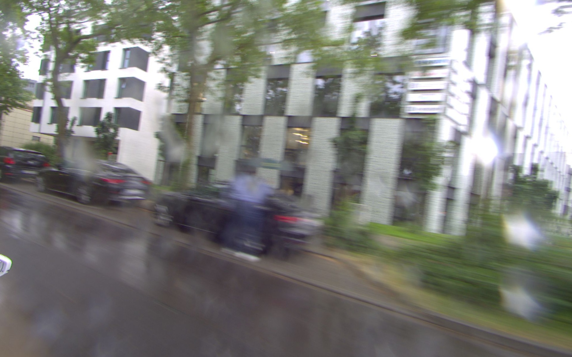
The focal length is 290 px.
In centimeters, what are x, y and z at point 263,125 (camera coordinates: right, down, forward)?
(-181, -449, 2248)

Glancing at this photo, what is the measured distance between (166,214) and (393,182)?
46.5ft

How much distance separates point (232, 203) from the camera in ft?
19.3

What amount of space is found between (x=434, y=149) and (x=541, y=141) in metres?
31.8

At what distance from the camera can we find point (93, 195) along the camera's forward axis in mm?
9055

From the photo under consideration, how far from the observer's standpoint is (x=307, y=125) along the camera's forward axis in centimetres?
2082

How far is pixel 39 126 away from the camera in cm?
3773

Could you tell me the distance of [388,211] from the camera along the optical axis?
17924mm

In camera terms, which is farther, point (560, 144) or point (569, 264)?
point (560, 144)

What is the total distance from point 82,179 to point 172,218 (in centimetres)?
416

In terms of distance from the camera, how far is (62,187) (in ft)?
32.9

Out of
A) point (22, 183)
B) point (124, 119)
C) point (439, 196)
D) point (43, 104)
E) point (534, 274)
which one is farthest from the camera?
point (43, 104)

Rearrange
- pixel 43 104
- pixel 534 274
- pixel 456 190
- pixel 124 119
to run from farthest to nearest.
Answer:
pixel 43 104 → pixel 124 119 → pixel 456 190 → pixel 534 274

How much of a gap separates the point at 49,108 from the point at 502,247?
4753cm

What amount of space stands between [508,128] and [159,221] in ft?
26.6

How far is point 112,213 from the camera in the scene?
8584mm

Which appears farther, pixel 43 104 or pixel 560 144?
pixel 560 144

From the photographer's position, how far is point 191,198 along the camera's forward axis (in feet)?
23.0

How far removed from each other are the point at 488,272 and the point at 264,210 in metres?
3.89

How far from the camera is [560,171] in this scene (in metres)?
48.7

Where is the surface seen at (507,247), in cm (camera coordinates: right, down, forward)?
(402, 108, 536)

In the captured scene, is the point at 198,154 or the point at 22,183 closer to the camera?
the point at 22,183

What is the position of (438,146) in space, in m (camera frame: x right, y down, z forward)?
(8.71, -2.22, 16.88)
